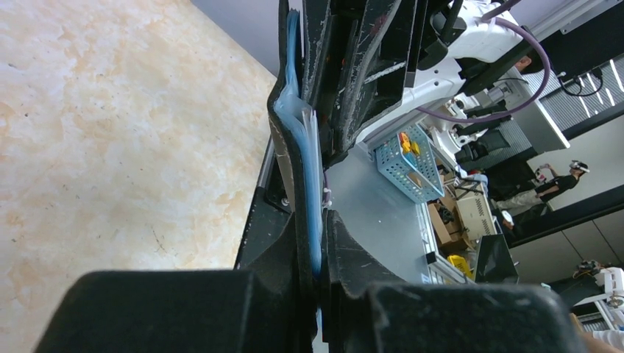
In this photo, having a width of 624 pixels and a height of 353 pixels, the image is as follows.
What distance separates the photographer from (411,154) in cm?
104.8

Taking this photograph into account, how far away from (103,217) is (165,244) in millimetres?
67

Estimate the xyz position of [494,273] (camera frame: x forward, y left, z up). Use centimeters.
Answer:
(263.9, -148.1, -80.9)

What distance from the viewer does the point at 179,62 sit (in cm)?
51.0

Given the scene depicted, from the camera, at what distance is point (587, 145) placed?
378.6 cm

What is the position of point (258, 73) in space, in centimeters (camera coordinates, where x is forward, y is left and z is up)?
(67.0, 12.4, 21.7)

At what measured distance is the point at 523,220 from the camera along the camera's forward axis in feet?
13.283

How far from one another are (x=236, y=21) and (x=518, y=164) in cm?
414.6

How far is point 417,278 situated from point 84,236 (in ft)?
2.131

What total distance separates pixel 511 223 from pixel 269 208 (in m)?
4.054

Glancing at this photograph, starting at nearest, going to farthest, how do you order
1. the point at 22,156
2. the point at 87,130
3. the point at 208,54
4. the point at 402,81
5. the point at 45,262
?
the point at 402,81 → the point at 45,262 → the point at 22,156 → the point at 87,130 → the point at 208,54

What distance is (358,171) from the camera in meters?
0.783

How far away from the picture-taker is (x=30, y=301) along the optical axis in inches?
1.28

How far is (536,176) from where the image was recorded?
12.470 feet

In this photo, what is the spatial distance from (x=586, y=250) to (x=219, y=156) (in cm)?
469.4

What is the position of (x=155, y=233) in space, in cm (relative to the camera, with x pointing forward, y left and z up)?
(34.4, 17.6, -6.2)

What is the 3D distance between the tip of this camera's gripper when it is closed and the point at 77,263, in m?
0.257

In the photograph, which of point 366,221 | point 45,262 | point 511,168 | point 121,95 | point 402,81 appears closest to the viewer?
point 402,81

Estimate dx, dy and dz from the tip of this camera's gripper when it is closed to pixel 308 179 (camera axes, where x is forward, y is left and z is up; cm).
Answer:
(-4.3, 0.3, 1.8)

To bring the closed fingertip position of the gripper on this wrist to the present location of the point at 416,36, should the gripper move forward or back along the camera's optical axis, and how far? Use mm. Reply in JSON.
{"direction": "forward", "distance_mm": 44}

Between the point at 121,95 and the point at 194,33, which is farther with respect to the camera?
the point at 194,33

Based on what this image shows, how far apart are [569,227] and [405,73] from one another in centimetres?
459.6

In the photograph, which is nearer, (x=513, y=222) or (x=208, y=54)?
(x=208, y=54)

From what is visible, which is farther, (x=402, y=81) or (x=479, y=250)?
(x=479, y=250)

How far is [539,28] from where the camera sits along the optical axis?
66.3cm

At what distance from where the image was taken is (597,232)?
358.4cm

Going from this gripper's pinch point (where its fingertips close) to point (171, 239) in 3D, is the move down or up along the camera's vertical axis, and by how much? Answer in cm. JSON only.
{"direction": "down", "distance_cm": 5.1}
